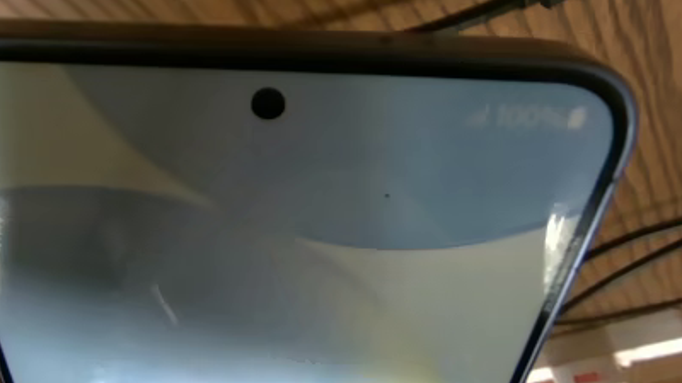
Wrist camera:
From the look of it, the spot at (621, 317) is 0.465 m from the camera.
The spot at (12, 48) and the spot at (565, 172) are 0.060 m apart.
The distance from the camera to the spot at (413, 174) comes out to 0.064 m.
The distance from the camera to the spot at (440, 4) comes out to 0.155 m.
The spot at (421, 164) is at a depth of 0.063 m.
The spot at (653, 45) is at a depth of 0.187 m.
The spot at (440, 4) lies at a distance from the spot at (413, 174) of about 0.105 m.
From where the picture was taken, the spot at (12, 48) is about 0.053 m away.
